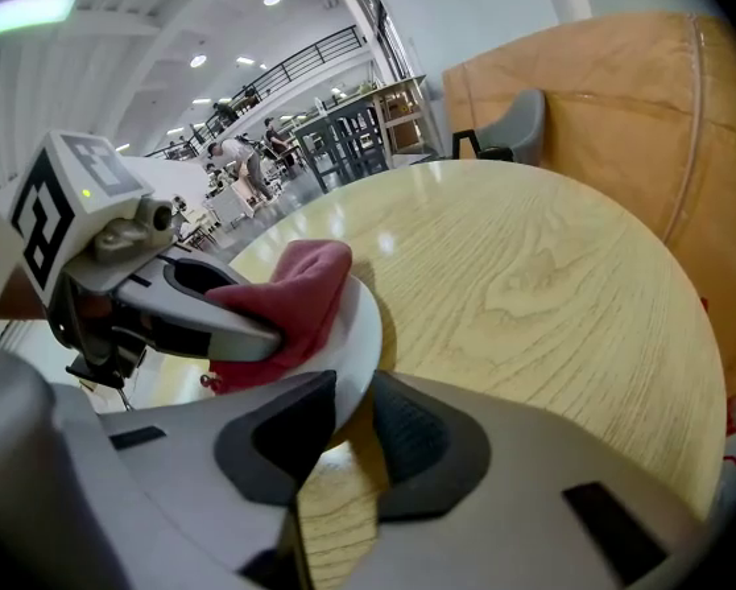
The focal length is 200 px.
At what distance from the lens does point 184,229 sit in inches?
103.97

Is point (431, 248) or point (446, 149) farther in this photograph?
point (446, 149)

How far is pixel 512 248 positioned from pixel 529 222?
0.138ft

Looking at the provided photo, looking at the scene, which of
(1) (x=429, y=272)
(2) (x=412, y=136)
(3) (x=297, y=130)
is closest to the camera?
(1) (x=429, y=272)

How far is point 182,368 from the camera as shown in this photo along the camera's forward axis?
0.622 feet

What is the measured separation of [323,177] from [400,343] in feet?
8.94

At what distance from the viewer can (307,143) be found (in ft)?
5.98

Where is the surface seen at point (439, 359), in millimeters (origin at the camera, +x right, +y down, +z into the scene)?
(42, 38, 113)

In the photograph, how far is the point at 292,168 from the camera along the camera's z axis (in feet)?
12.57

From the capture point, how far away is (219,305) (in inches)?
4.11

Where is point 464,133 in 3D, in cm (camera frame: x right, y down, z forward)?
(52.9, -82.3, 78.6)

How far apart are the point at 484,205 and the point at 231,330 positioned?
24.7cm

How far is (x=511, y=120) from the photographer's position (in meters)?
0.58

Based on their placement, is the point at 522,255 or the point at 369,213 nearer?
the point at 522,255

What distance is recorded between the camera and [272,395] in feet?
0.25

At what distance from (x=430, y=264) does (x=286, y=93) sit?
596.6 centimetres

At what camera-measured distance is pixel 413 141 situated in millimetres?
2406

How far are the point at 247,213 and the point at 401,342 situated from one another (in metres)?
3.87

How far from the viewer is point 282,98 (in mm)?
3155

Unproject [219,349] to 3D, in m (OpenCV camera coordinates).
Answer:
(-0.087, 0.034, 0.099)

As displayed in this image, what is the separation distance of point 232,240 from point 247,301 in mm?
3578

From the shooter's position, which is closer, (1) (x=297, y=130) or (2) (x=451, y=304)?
(2) (x=451, y=304)

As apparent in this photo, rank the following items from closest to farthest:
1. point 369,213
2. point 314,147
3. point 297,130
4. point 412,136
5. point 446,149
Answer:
point 369,213 → point 446,149 → point 297,130 → point 314,147 → point 412,136
